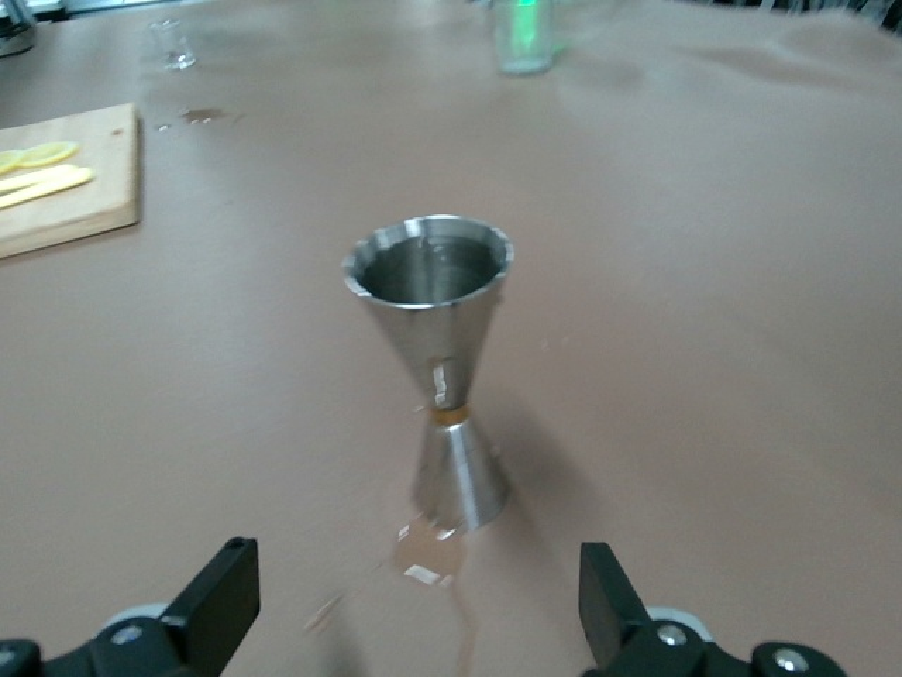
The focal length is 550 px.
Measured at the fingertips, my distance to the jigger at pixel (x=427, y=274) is 86 millimetres.
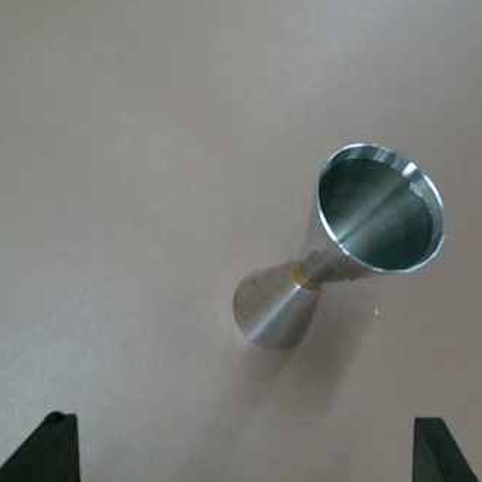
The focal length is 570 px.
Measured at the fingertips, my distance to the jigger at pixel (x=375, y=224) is 87 millimetres.
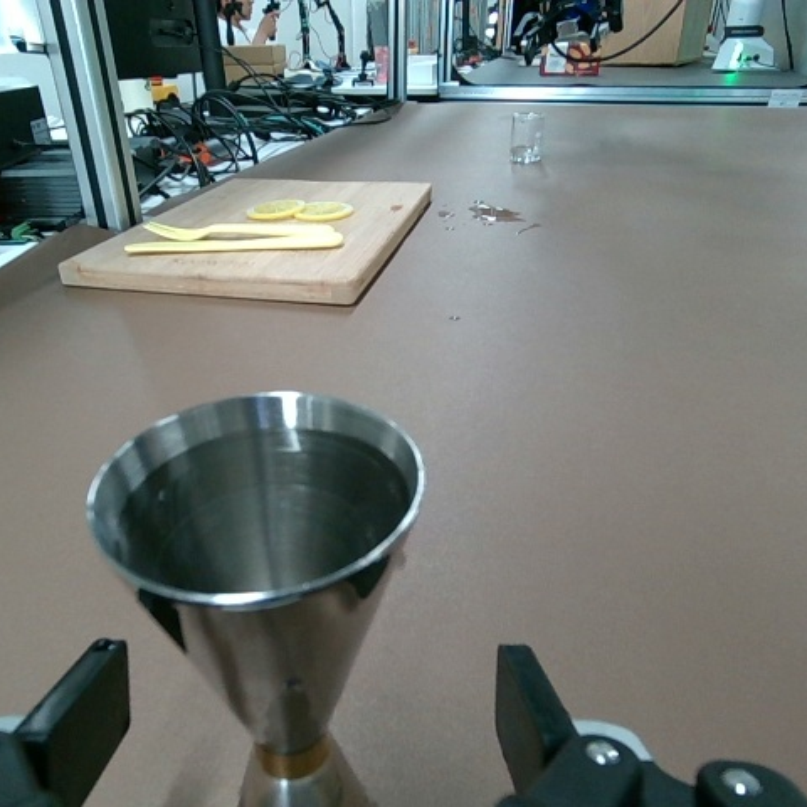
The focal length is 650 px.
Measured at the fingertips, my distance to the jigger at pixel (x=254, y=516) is 58 millimetres.
